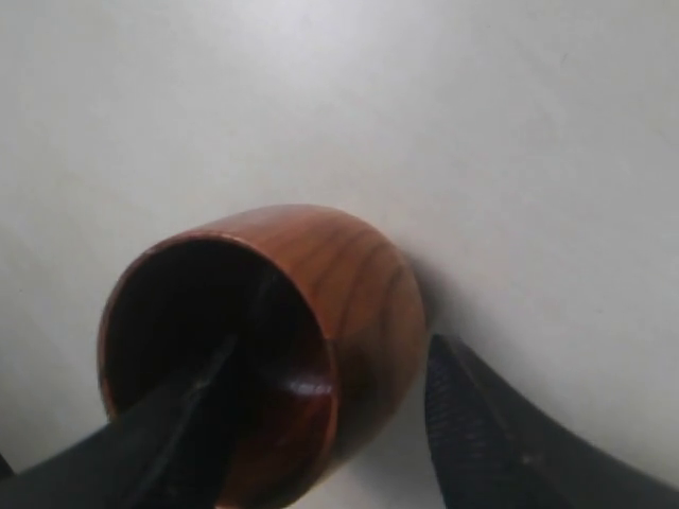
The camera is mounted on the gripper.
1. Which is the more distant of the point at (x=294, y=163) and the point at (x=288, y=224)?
The point at (x=294, y=163)
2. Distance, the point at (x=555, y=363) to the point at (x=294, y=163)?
Approx. 4.4 inches
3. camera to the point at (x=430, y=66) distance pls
Approx. 6.9 inches
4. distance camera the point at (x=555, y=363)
Approx. 6.4 inches
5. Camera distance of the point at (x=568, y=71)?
Approx. 6.3 inches
